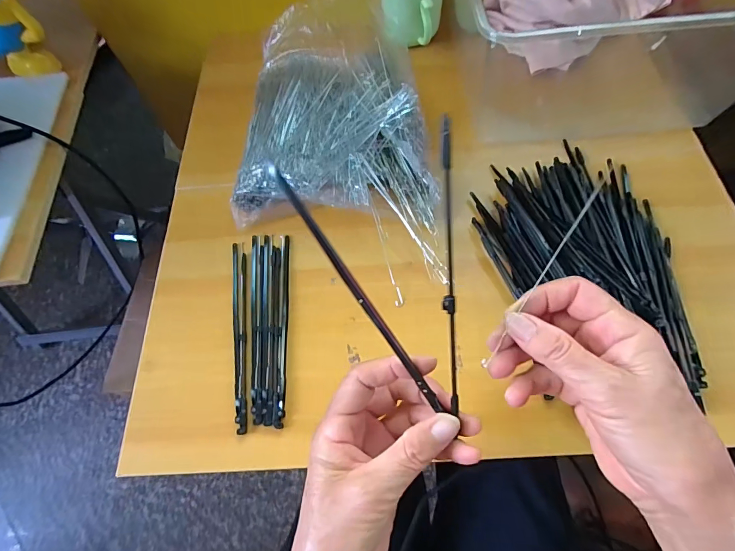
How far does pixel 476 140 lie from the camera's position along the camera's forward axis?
0.440 meters

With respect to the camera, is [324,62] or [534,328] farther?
[324,62]

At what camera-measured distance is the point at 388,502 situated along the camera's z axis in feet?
0.662

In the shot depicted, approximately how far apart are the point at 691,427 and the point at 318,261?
0.306m

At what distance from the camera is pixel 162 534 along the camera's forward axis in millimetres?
738

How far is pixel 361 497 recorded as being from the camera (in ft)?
0.661

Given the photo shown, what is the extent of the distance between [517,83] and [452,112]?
0.313ft

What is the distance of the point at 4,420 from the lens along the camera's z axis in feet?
2.765

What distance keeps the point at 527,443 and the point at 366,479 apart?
182 mm

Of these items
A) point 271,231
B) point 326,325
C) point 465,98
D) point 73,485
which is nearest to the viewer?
point 326,325

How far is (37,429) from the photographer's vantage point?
32.93 inches

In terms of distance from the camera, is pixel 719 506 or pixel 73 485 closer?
pixel 719 506

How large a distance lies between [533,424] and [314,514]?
208 mm

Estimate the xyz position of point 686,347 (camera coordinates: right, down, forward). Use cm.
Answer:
(26.6, 6.0, 32.0)

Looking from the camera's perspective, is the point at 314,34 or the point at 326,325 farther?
the point at 314,34

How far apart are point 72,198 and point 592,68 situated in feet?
2.793

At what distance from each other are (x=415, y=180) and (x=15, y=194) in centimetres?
50.5

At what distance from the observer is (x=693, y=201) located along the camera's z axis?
419mm

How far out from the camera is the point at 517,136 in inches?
17.19

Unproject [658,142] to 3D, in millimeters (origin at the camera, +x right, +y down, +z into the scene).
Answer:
(319, -146, 424)

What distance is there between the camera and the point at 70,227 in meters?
1.033

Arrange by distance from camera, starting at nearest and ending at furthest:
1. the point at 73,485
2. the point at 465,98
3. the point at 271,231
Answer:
the point at 271,231, the point at 465,98, the point at 73,485

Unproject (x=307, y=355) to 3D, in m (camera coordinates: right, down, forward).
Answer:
(-0.055, 0.073, 0.348)
